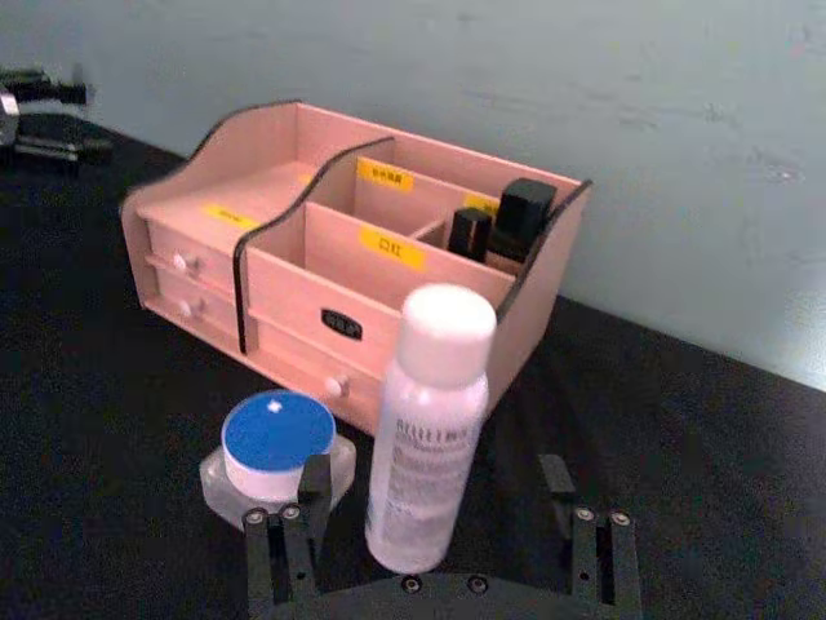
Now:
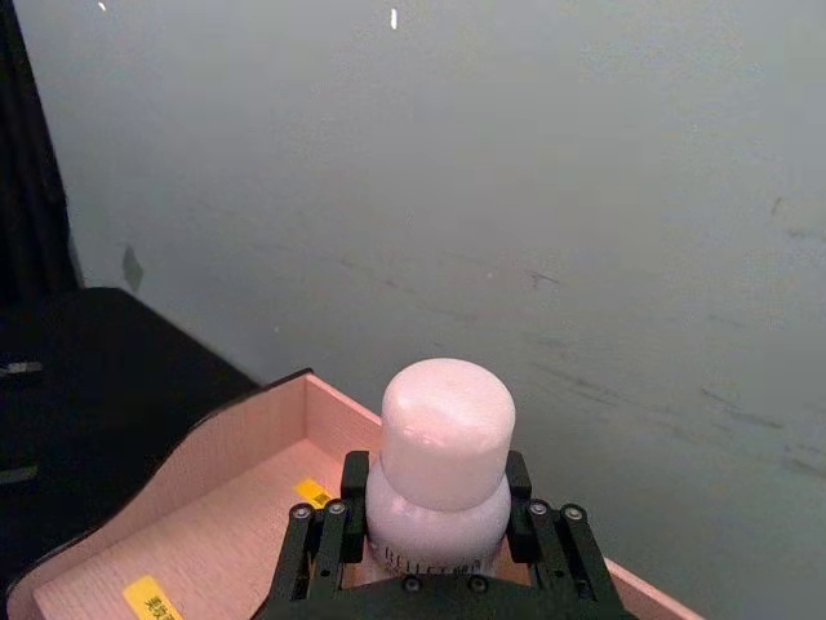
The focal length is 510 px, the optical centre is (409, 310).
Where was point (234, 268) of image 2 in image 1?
[202, 65]
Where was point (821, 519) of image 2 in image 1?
[634, 156]
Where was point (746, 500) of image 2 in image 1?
[595, 157]
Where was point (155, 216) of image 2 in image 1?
[110, 25]
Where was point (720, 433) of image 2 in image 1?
[581, 112]
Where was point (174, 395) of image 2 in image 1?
hidden
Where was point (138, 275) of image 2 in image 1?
[90, 96]
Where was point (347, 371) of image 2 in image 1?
hidden
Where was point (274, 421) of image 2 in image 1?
[277, 136]
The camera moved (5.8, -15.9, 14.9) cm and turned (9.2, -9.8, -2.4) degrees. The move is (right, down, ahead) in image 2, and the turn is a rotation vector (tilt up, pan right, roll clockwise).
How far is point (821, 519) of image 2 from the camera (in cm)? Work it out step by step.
In image 1: (634, 156)
Lens distortion: small
Without the rotation = (634, 156) rotated by (-9.2, 9.8, 2.4) degrees = (743, 244)
Parallax in y = 244 - 519 = -275 px
Pixels from centre = 244 - 310 = -66 px
Depth = (focal length * move down - pixels from centre * move ahead) / parallax = (510 * (-15.9) - (-66) * 14.9) / (-275) = (-8109 - (-983.4)) / (-275) = -7125.6 / (-275) = 25.9 cm
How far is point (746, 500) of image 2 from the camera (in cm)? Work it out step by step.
In image 1: (595, 157)
Lens distortion: small
Without the rotation = (595, 157) rotated by (-9.2, 9.8, 2.4) degrees = (698, 244)
Parallax in y = 244 - 500 = -256 px
Pixels from centre = 244 - 310 = -66 px
Depth = (focal length * move down - pixels from centre * move ahead) / parallax = (510 * (-15.9) - (-66) * 14.9) / (-256) = (-8109 - (-983.4)) / (-256) = -7125.6 / (-256) = 27.8 cm
